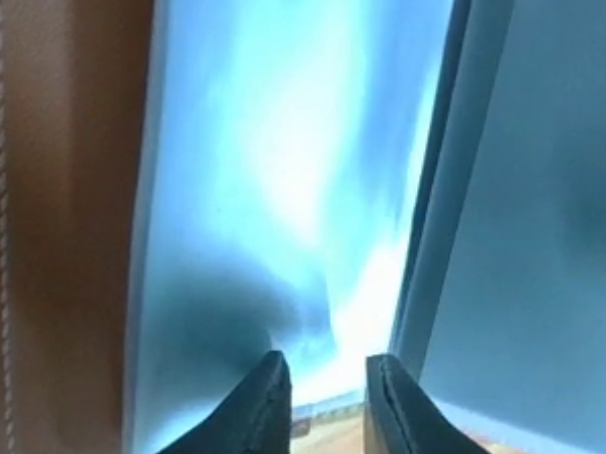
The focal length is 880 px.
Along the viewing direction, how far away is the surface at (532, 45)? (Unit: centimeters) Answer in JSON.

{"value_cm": 13.4}

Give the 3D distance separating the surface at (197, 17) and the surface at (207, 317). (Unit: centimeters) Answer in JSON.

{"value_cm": 4.4}

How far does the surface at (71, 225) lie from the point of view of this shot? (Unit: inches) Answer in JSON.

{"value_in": 4.9}

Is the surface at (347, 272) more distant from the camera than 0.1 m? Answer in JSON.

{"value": true}

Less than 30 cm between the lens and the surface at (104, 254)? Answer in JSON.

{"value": true}

